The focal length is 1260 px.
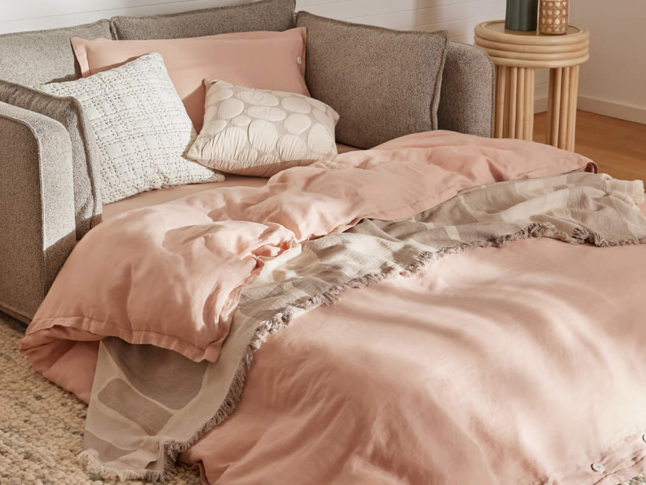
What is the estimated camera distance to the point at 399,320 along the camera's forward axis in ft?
8.95

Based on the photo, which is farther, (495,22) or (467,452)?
(495,22)

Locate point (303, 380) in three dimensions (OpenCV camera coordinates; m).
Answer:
(-0.04, 0.29, 2.61)

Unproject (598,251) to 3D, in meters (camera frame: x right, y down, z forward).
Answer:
(0.68, 0.02, 3.11)

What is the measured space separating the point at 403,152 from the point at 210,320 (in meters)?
1.02

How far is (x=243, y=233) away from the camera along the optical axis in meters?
3.02

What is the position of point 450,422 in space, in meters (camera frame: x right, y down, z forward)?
(0.25, 0.36, 2.49)

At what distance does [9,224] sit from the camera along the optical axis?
11.1ft

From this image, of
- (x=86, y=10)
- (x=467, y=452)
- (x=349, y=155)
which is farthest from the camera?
(x=86, y=10)

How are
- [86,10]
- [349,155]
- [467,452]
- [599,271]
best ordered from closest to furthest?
[467,452], [599,271], [349,155], [86,10]

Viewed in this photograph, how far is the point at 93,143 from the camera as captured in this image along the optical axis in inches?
134

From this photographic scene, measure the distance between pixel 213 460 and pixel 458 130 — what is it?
1.76 meters

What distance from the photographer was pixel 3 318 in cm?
365

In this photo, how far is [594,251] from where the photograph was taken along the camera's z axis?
311 cm

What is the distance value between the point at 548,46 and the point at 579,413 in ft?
7.27

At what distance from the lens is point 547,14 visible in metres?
4.71

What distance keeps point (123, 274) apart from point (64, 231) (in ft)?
1.23

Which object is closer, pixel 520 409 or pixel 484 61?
pixel 520 409

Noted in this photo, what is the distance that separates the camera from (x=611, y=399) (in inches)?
109

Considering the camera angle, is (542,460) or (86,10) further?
(86,10)

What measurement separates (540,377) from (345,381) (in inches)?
17.3

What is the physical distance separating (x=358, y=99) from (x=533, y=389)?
1703 millimetres

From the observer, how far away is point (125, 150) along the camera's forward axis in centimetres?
361
